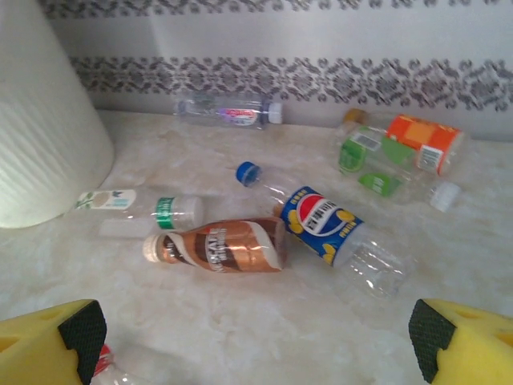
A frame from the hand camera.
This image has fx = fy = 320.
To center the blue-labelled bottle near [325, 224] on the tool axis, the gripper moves 0.07 m right and 0.09 m down.
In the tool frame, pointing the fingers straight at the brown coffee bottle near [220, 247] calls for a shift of 0.04 m left and 0.11 m down.
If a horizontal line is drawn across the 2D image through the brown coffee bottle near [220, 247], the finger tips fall below it.
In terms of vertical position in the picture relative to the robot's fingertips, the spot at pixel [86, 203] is further up.
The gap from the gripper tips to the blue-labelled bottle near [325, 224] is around 0.23 m.
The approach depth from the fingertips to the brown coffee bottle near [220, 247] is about 0.20 m.
